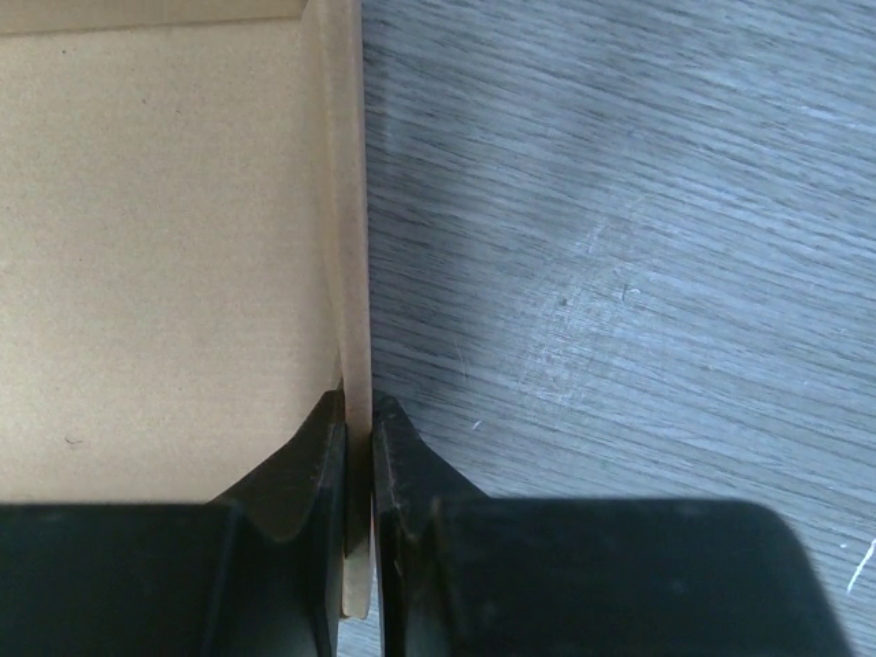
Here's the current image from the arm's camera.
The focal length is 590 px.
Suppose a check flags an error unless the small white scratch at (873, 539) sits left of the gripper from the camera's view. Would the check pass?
No.
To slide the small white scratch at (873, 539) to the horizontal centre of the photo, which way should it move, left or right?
Left.
